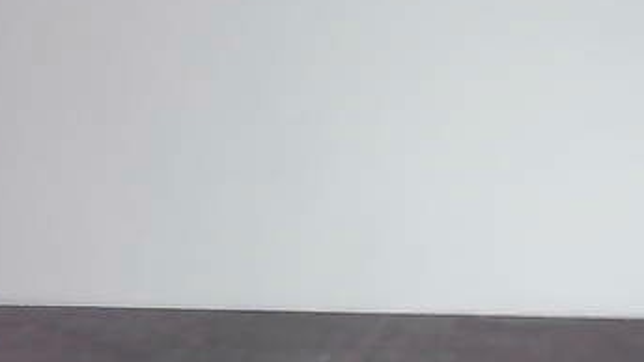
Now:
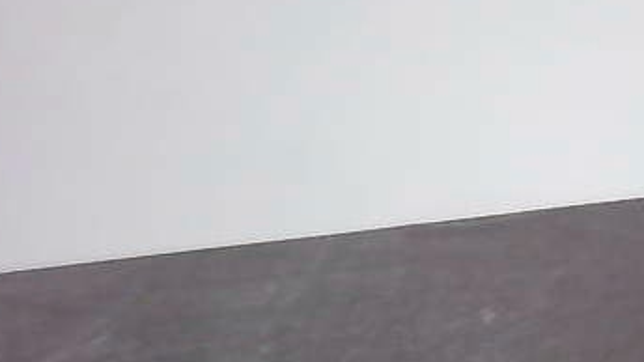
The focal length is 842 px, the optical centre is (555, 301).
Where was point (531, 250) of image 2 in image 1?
[576, 357]
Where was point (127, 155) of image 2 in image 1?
[210, 215]
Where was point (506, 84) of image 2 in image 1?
[574, 197]
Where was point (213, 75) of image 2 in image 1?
[304, 153]
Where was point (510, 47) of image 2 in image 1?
[583, 164]
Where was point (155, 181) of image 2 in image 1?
[231, 242]
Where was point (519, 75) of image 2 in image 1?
[588, 190]
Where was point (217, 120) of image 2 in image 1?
[300, 194]
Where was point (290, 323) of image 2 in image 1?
out of view
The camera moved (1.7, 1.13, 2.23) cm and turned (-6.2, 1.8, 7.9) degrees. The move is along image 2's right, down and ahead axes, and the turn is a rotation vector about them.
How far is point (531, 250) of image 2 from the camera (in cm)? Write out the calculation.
Same point in image 1: (576, 357)
Lens distortion: small
Corrected for the turn = (576, 357) rotated by (6.2, -1.8, -7.9) degrees = (551, 264)
Parallax in x = 551 - 531 = 20 px
Pixels from centre = 551 - 555 = -4 px
Depth = (focal length × move right - pixels from centre × move ahead) / parallax = (842 × 1.7 - (-4) × 2.23) / 20 = (1431.4 - (-8.92)) / 20 = 1440.32 / 20 = 72.0 cm
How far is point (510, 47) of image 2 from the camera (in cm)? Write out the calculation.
Same point in image 1: (583, 164)
Lens distortion: small
Corrected for the turn = (583, 164) rotated by (6.2, -1.8, -7.9) degrees = (531, 68)
Parallax in x = 531 - 510 = 21 px
Pixels from centre = 531 - 555 = -24 px
Depth = (focal length × move right - pixels from centre × move ahead) / parallax = (842 × 1.7 - (-24) × 2.23) / 21 = (1431.4 - (-53.52)) / 21 = 1484.92 / 21 = 70.7 cm
